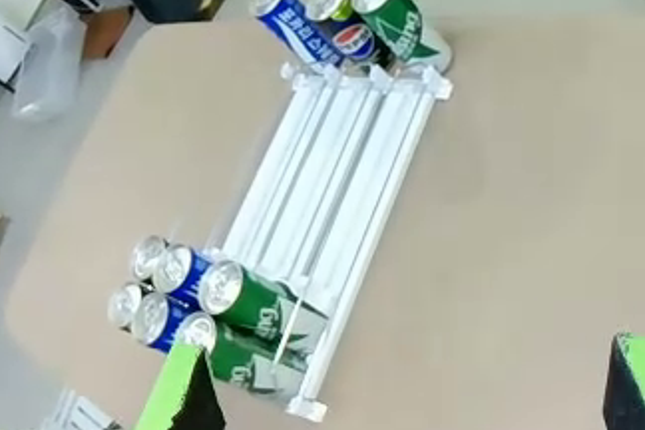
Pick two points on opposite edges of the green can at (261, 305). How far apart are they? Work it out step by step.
Actual size ~ 4.7 cm
Endpoints: (250, 331), (272, 284)
Apparent size = sqrt((272 - 250)**2 + (331 - 284)**2) = 52 px
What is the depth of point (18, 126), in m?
3.55
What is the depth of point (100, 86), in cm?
319.9
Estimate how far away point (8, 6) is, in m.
3.99
